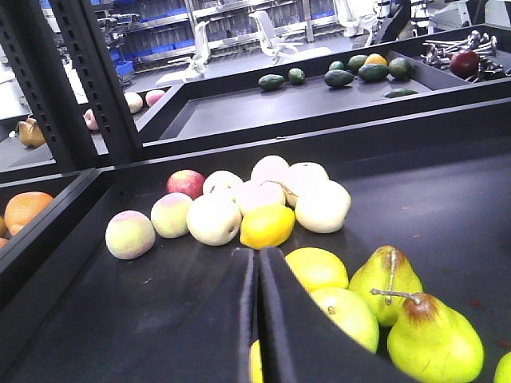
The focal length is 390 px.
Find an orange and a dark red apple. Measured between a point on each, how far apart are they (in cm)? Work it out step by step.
Orange: pixel (25, 205), depth ≈ 74.6 cm
Dark red apple: pixel (464, 65), depth ≈ 111.0 cm
Difference across the image ≈ 107.9 cm
Depth difference = 111.0 − 74.6 = 36.4 cm
Distance = √(difference across the image² + depth difference²) = √(107.9² + 36.4²) = 113.9 cm
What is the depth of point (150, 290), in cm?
57.0
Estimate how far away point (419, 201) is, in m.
0.627
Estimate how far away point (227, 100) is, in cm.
148.5
